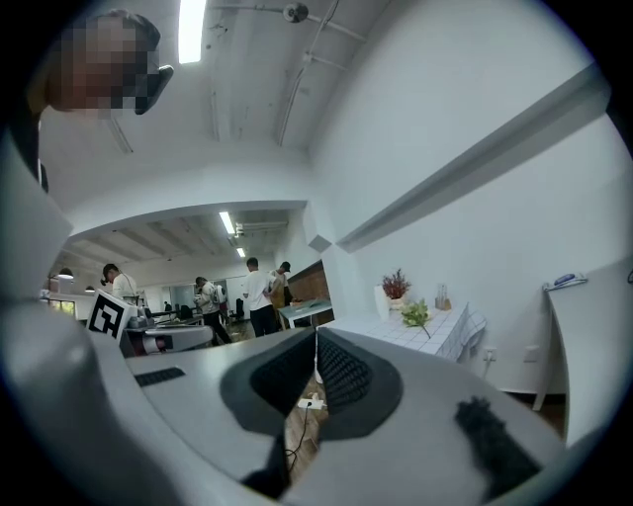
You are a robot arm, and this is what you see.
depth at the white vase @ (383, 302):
83.0 cm.
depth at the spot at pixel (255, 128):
173.0 cm.
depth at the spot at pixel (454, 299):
72.5 cm.
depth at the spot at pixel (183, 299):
457.1 cm.
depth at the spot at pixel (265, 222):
349.3 cm.
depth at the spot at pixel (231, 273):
565.6 cm.
